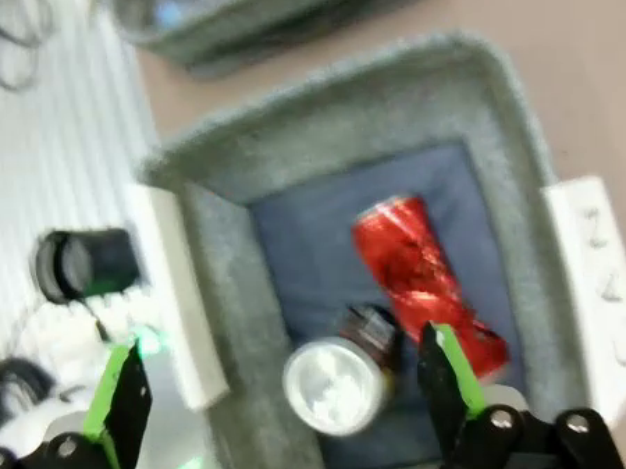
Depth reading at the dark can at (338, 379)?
Approximately 26.2 cm.
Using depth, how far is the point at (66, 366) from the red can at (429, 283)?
Approximately 52.4 cm.
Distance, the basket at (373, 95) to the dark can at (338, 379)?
Approximately 16.9 cm.
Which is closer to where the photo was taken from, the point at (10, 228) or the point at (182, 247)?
The point at (182, 247).
